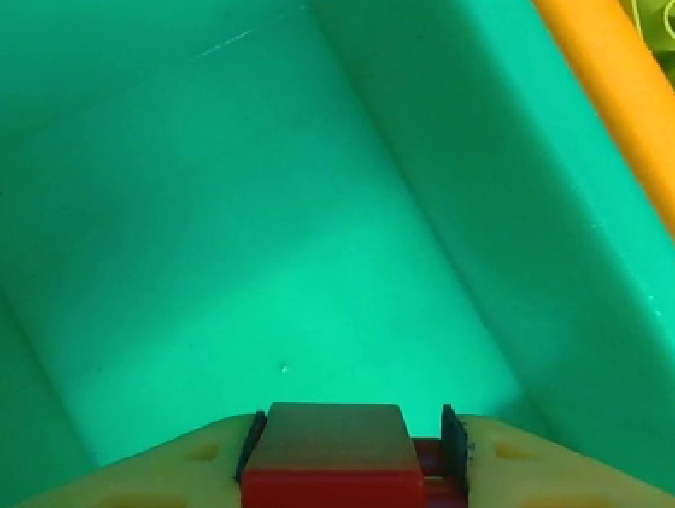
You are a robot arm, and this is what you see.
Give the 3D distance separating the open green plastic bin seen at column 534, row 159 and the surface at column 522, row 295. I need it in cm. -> Estimated: 4.2 centimetres.
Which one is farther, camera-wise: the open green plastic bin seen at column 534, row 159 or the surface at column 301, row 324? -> It would be the surface at column 301, row 324.
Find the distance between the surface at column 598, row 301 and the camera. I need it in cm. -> Looks like 11.0 centimetres.
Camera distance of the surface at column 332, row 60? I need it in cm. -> About 17.0 centimetres.
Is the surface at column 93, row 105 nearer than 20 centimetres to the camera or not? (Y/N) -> Y.
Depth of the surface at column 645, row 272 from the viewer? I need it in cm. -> It's roughly 9.9 centimetres from the lens.
